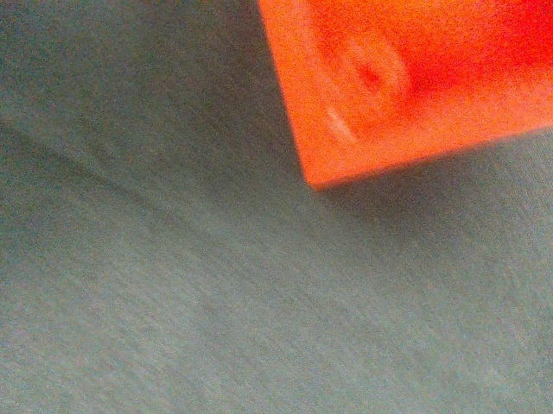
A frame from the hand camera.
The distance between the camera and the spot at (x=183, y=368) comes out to 15.1 cm.
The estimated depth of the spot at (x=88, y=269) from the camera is 15.2 cm.
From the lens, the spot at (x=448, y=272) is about 14.9 cm away.
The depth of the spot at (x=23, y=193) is 15.2 cm.
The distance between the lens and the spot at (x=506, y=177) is 14.9 cm.
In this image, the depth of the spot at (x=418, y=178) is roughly 14.9 cm.
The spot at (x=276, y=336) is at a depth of 15.0 cm.
